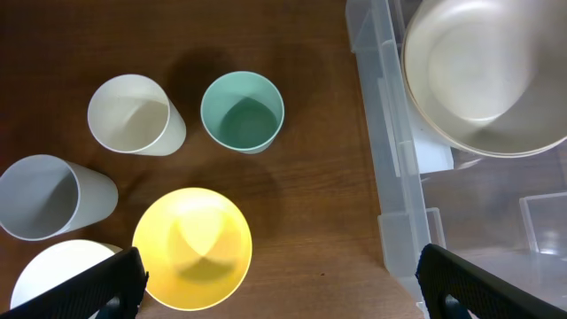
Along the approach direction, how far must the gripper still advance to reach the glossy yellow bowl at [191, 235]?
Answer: About 0.188 meters along the axis.
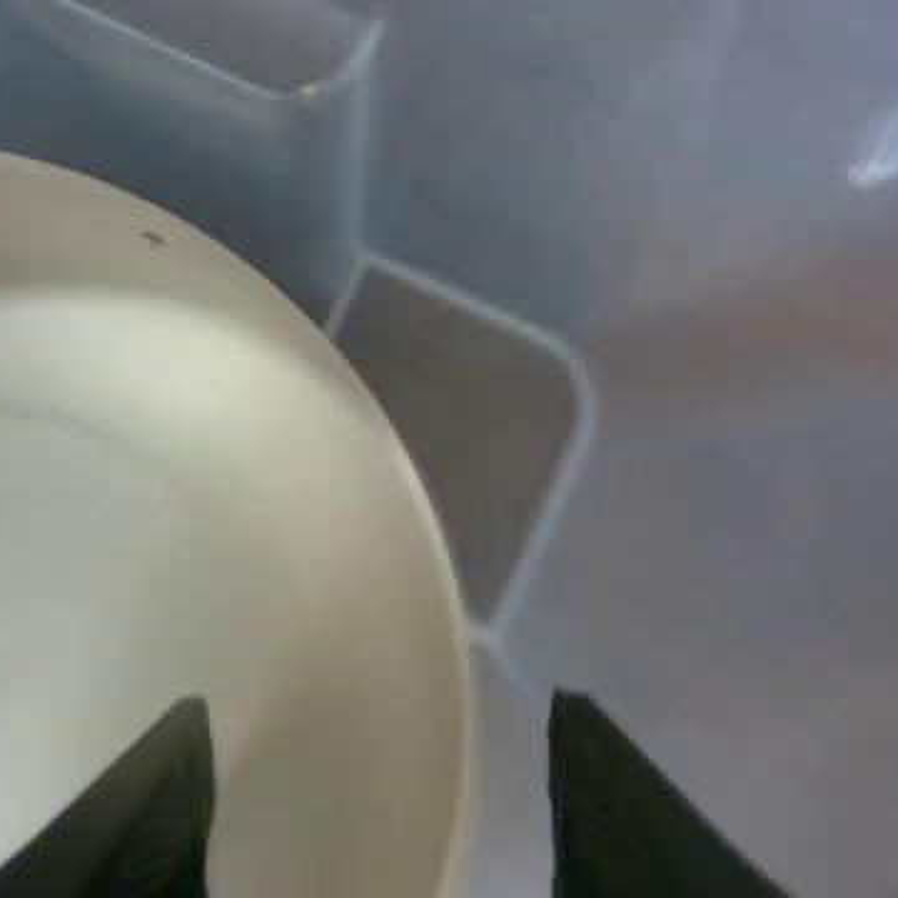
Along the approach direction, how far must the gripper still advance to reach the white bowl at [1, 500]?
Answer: About 0.099 meters along the axis.
